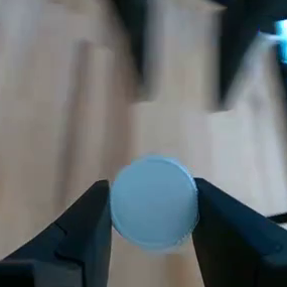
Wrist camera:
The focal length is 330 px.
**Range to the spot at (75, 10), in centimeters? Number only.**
42.5

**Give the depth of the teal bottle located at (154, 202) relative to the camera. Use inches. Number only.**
3.7

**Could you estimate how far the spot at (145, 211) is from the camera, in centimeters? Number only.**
9.3

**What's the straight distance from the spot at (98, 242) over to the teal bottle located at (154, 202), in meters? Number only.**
0.024

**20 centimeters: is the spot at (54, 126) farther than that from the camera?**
yes

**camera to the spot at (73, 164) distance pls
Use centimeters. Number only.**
34.1

